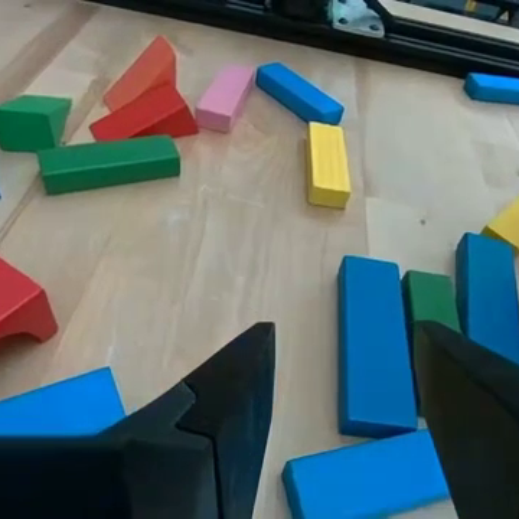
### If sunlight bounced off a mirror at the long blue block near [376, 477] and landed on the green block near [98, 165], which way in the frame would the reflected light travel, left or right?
left

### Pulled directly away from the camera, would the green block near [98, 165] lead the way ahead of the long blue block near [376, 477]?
yes

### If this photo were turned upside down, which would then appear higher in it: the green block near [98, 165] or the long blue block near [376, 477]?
the long blue block

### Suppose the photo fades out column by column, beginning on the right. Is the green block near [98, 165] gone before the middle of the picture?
no

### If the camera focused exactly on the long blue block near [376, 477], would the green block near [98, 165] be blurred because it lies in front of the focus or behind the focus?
behind the focus

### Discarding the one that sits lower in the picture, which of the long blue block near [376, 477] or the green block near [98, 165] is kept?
the green block

